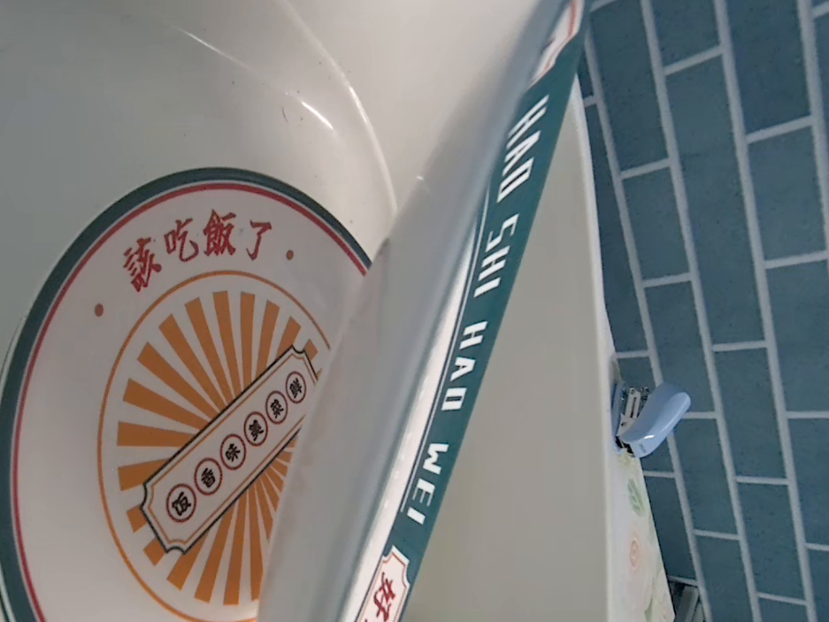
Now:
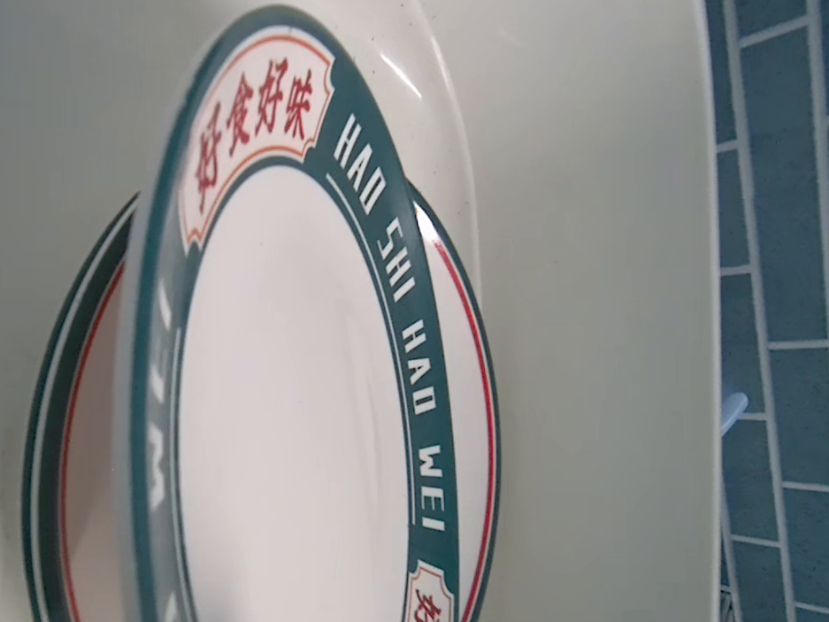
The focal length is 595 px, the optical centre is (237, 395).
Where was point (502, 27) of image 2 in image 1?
[407, 80]
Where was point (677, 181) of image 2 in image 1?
[561, 207]
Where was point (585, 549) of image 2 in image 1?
[502, 531]
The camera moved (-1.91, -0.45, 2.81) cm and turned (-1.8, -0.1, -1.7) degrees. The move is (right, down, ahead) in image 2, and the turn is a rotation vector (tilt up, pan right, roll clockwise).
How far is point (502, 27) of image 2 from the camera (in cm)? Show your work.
Match in image 1: (407, 80)
Lens distortion: small, but non-square pixels can throw off triangulation
Depth ≈ 20.1 cm
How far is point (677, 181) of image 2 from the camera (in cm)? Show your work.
Match in image 1: (561, 207)
Lens distortion: small, but non-square pixels can throw off triangulation
Depth ≈ 19.7 cm
